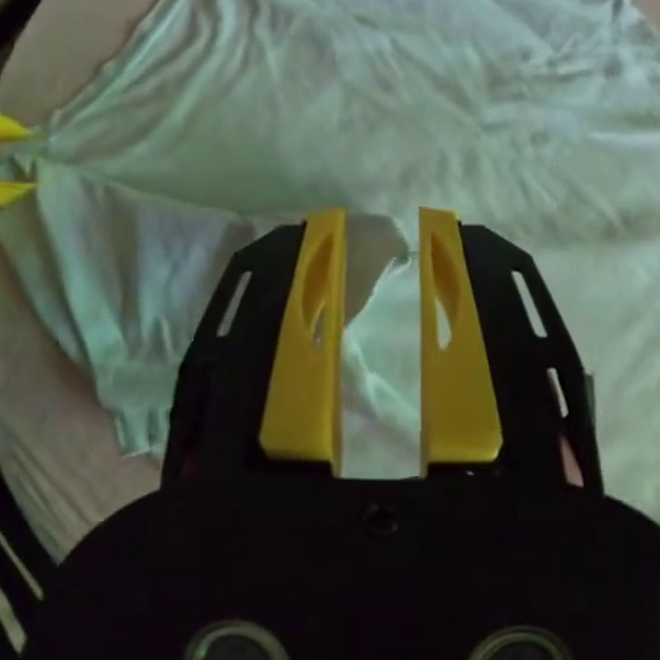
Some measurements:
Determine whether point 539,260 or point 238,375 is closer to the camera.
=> point 238,375
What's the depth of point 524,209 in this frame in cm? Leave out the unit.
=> 15.9
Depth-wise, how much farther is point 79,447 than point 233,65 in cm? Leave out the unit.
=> 3.3
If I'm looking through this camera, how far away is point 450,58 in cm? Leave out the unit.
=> 15.8
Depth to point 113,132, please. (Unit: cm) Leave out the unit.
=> 18.7
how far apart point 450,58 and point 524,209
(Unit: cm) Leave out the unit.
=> 8.8
